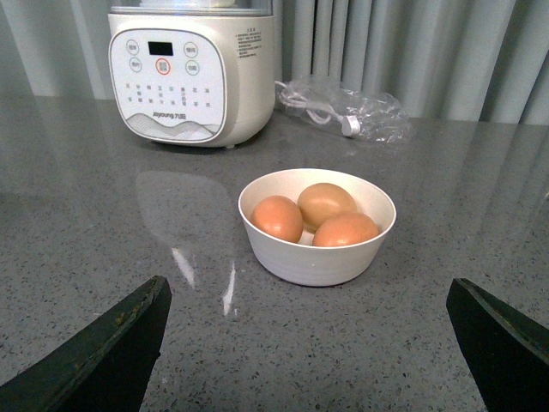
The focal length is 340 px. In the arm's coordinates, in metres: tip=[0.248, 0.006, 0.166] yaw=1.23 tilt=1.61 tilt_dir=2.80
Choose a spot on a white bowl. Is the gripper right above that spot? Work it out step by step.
White bowl: at (313, 267)
Going straight down, the gripper lands: below the picture
Offset right in the picture ≈ 0.016 m
Offset up in the picture ≈ 0.108 m
Picture right, in the arm's axes = (cos(yaw), sin(yaw)) = (cos(1.23), sin(1.23)) = (0.334, 0.942)
Picture up, in the arm's axes = (-sin(yaw), cos(yaw)) = (-0.942, 0.334)
Move = offset right × picture right + offset up × picture up = 0.016 × (0.334, 0.942) + 0.108 × (-0.942, 0.334) = (-0.096, 0.051) m
Goal = tip + move = (0.248, 0.006) + (-0.096, 0.051) = (0.152, 0.057) m
Length of the move = √((-0.096)² + 0.051²) = 0.109 m
Lined up (within 0.02 m)? 0.109 ≥ 0.02, so no
